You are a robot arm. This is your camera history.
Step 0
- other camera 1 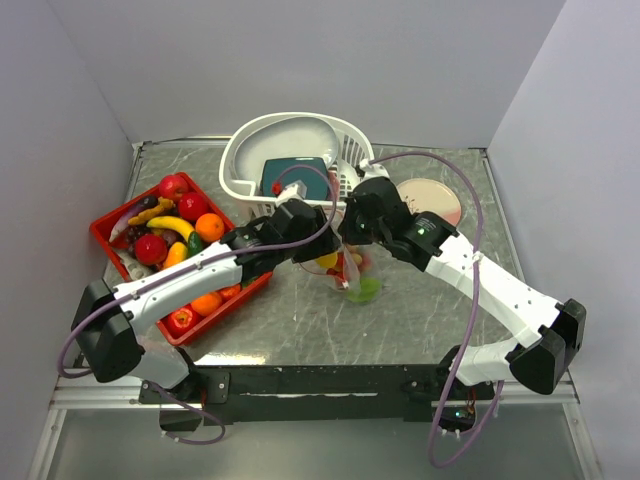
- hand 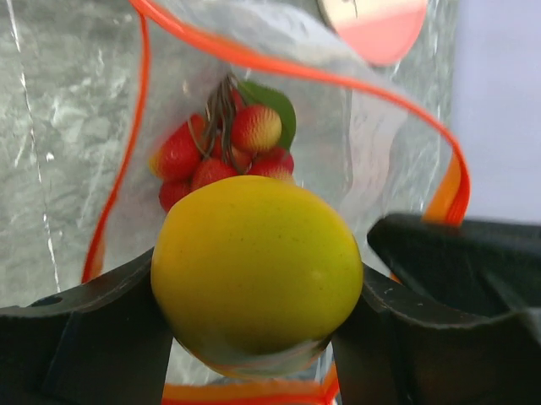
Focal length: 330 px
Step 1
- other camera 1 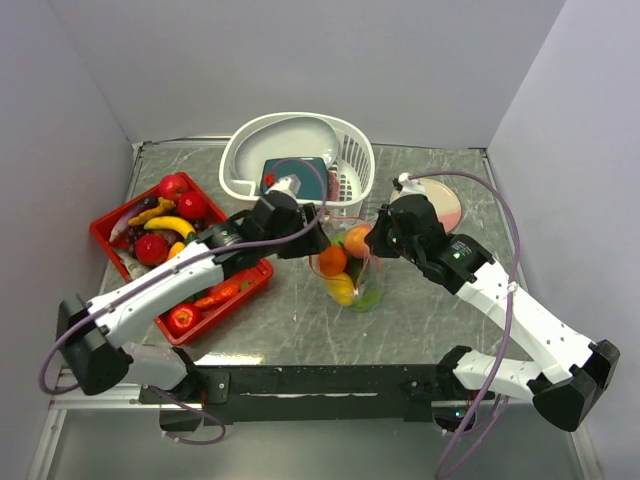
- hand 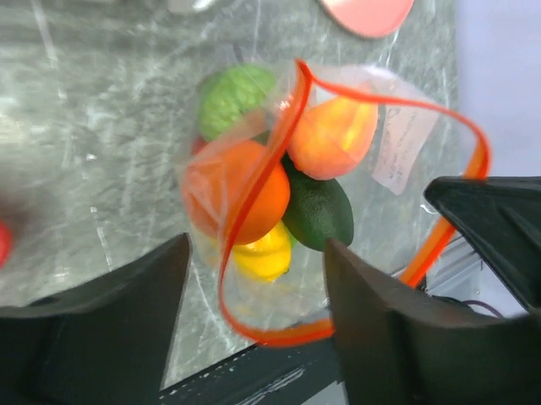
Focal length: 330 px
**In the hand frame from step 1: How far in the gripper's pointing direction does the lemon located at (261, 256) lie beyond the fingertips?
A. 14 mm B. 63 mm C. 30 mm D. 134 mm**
B

